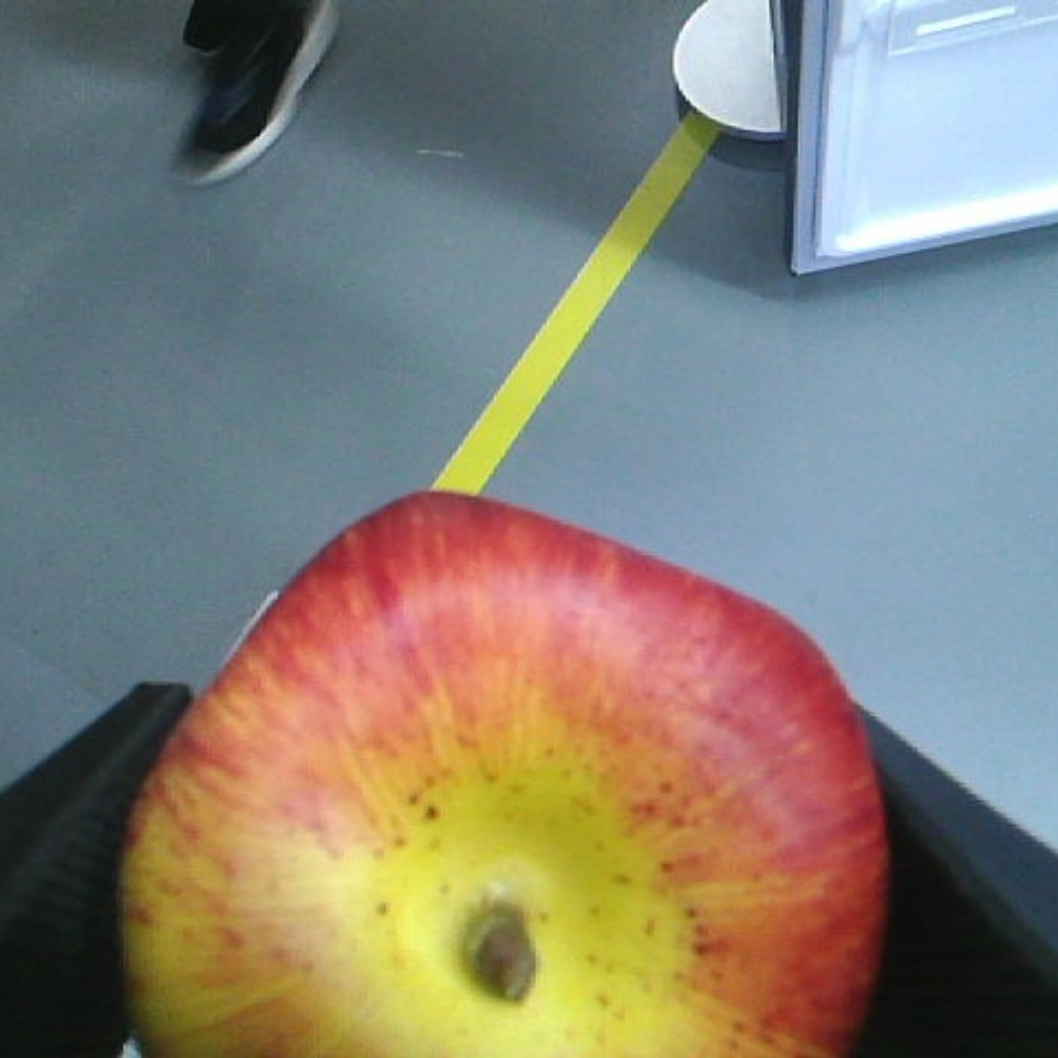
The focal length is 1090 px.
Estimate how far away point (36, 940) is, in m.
0.08
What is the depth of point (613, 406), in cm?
124.7
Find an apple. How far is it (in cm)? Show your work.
Location: (501, 752)
Endpoints: (150, 774), (873, 774)
Span in the image = 873 - 150 = 723 px
Actual span: about 6.3 cm
Depth = focal length * actual span / span in the image = 1090 * 6.3 / 723 = 9.5 cm
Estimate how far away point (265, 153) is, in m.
1.57
